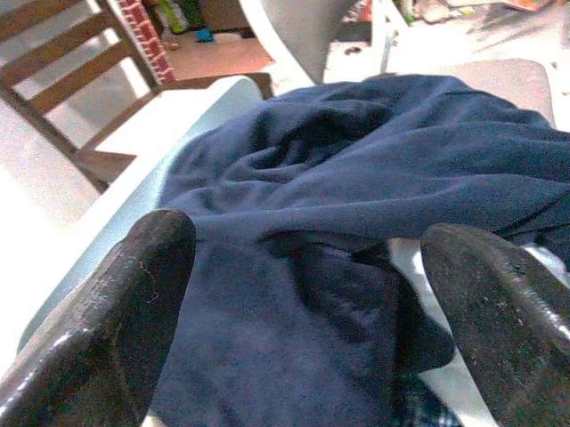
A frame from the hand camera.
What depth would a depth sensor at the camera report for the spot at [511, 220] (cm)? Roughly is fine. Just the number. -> 16
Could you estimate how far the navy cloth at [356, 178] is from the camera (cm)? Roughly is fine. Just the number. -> 17
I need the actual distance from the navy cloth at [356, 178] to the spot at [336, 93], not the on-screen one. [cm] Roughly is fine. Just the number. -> 11
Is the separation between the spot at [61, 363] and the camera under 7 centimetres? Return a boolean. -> true
